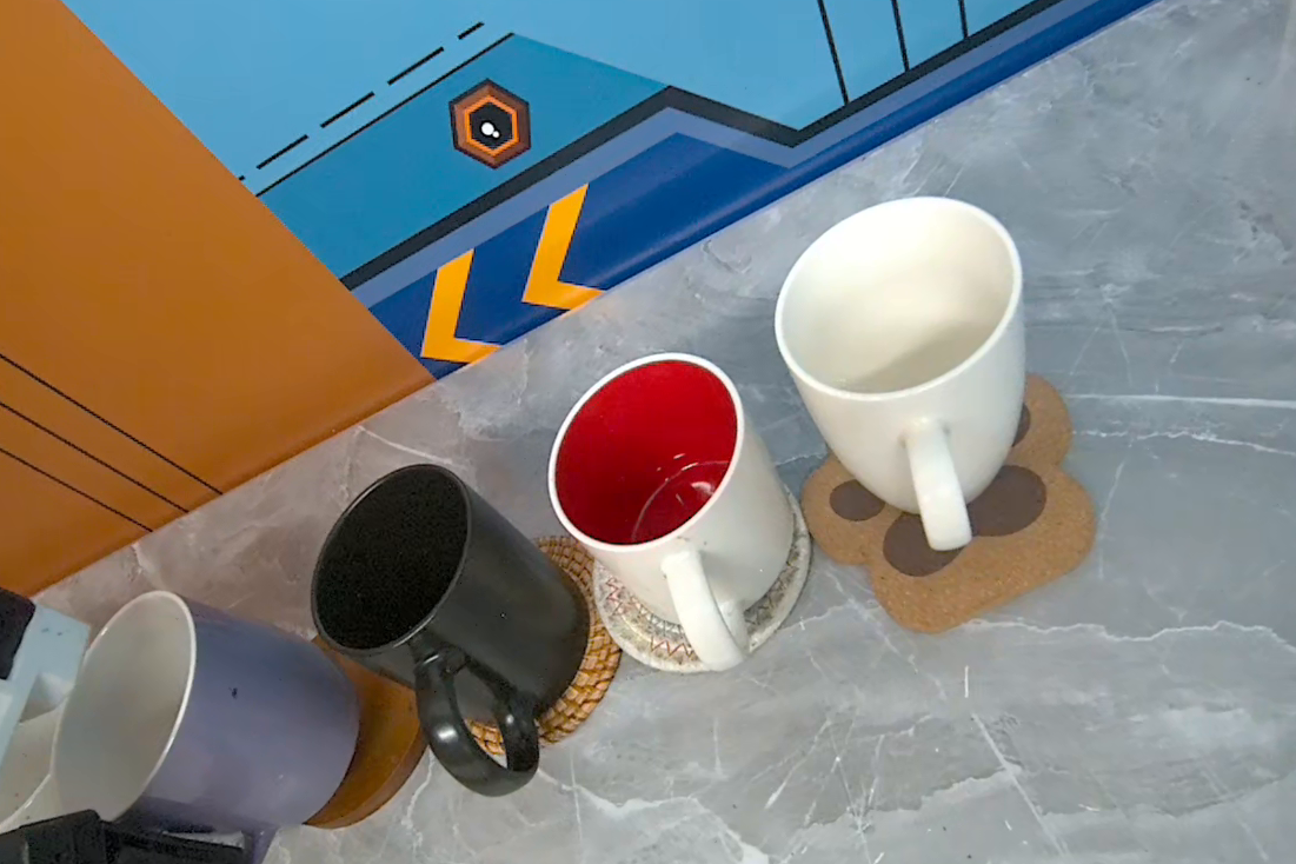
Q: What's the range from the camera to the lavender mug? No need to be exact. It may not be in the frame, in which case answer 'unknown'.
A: 32 cm
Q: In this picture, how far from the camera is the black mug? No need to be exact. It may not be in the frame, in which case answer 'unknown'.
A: 30 cm
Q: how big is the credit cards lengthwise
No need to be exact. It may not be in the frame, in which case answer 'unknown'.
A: unknown
